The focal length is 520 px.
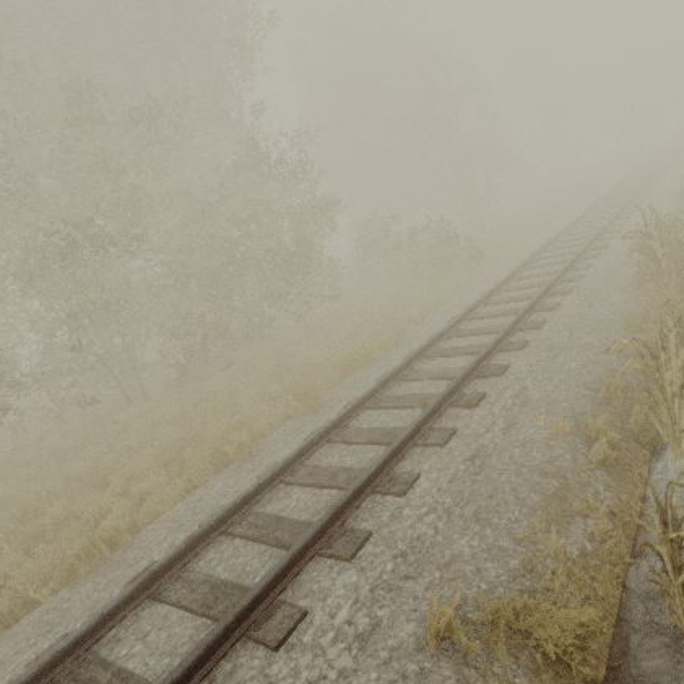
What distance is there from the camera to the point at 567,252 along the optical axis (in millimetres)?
14298

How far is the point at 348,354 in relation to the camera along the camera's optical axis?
11.7 meters

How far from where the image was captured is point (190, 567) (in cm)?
612

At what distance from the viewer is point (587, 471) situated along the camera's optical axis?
5.64m

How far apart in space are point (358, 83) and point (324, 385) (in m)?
26.1

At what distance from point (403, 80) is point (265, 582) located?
33.1 metres

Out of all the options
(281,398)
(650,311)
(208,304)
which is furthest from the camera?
(208,304)

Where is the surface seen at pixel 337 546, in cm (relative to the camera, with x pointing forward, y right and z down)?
(540, -2, 198)

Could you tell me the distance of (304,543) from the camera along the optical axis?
211 inches

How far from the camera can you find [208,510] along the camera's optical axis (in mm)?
7279

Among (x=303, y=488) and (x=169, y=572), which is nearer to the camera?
(x=169, y=572)

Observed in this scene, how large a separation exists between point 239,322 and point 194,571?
39.1 ft

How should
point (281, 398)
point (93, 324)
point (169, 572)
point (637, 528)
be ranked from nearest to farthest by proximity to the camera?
point (637, 528), point (169, 572), point (281, 398), point (93, 324)

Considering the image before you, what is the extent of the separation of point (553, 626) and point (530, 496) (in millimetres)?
1549

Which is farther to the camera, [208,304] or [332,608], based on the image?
[208,304]

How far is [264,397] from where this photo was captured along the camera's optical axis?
12437 mm

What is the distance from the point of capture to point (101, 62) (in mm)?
17109

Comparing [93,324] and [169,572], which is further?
[93,324]

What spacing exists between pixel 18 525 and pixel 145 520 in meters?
3.21

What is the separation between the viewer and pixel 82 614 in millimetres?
6043

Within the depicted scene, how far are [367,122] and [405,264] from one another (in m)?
12.9

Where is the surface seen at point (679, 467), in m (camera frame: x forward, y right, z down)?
(5.90, 3.91, 1.42)

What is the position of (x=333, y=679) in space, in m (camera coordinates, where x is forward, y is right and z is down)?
(4.21, -0.04, 2.50)
